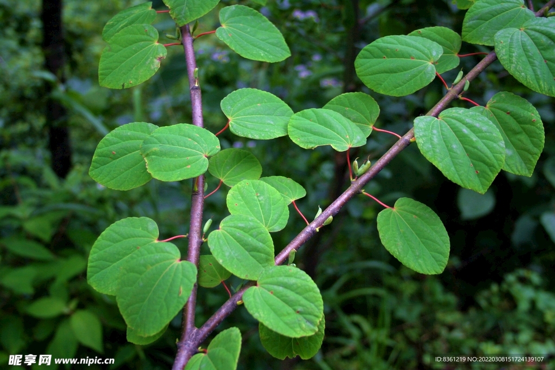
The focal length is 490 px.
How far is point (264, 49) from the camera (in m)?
0.497
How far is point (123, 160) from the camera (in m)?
0.444
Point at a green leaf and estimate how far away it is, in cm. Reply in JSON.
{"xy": [154, 286], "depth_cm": 37.3}
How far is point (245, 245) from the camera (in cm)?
39.7
